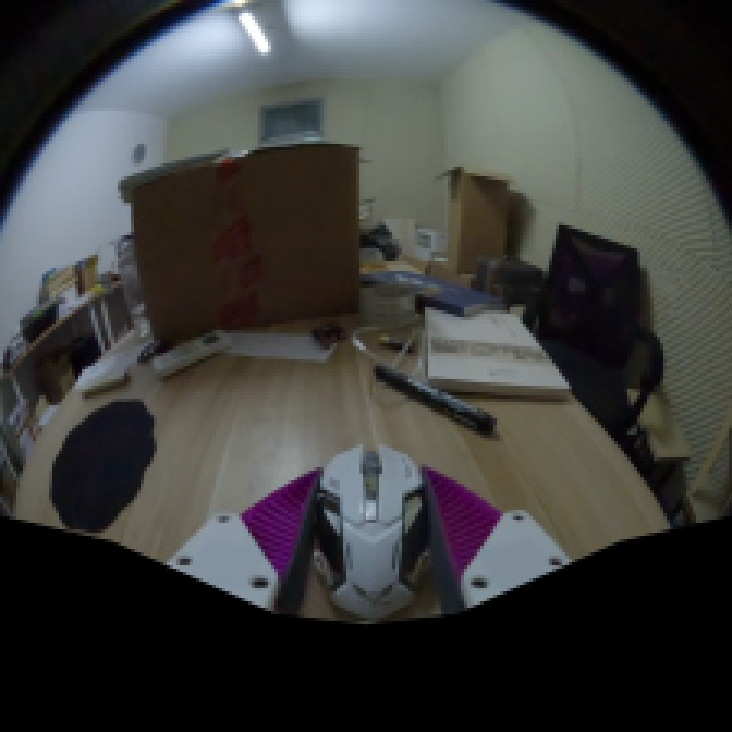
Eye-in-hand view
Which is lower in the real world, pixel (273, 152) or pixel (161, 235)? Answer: Pixel (161, 235)
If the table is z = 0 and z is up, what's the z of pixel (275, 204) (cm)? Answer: 20.6 centimeters
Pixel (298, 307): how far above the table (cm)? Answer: 2.2 centimeters
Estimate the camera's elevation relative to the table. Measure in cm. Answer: 18.0 centimeters
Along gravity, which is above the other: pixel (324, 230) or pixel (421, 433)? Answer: Pixel (324, 230)
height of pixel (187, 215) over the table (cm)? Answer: 21.9 centimeters
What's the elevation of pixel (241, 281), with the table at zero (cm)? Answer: 8.4 centimeters
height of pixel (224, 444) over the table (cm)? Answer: 0.0 centimeters
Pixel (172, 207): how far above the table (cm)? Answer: 24.3 centimeters
